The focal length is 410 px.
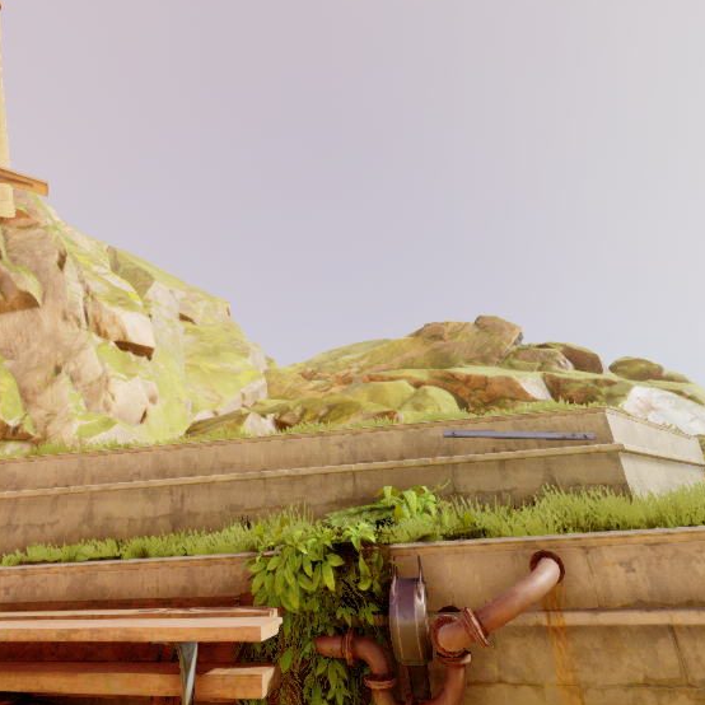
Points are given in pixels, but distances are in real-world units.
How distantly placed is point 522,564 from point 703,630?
1.24 meters

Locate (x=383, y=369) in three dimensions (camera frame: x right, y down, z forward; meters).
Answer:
(1.35, 0.80, 17.93)

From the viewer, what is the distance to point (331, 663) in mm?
3339

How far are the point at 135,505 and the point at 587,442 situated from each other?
6.42 meters

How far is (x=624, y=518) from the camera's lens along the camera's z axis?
147 inches

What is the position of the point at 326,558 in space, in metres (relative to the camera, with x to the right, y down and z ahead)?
(-0.25, 1.92, 3.72)

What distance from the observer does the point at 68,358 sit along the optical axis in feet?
32.9

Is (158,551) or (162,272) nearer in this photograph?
(158,551)

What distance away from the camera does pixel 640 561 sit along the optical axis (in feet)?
10.6

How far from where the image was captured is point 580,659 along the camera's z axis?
3.10 meters

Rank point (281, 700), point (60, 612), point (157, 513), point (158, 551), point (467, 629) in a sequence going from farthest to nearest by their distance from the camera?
1. point (157, 513)
2. point (158, 551)
3. point (60, 612)
4. point (281, 700)
5. point (467, 629)

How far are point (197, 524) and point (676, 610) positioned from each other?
526 centimetres

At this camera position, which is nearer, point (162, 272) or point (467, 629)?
point (467, 629)

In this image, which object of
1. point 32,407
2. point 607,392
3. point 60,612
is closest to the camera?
point 60,612

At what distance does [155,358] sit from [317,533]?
1179 cm

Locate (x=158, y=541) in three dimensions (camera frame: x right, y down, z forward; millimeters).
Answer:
(-2510, 2452, 5128)

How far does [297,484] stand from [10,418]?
292 inches

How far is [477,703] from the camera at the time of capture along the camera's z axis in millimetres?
3151

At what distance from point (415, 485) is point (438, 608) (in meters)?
2.13

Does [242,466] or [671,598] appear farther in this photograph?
[242,466]

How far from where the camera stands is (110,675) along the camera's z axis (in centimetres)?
347

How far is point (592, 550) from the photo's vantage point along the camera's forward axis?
335cm

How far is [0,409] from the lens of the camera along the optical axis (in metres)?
8.68
